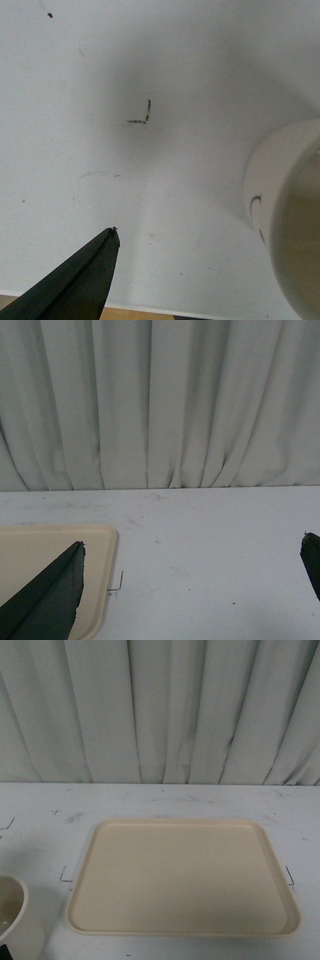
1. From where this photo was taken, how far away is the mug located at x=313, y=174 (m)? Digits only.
0.184
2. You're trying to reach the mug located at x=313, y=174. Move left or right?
right
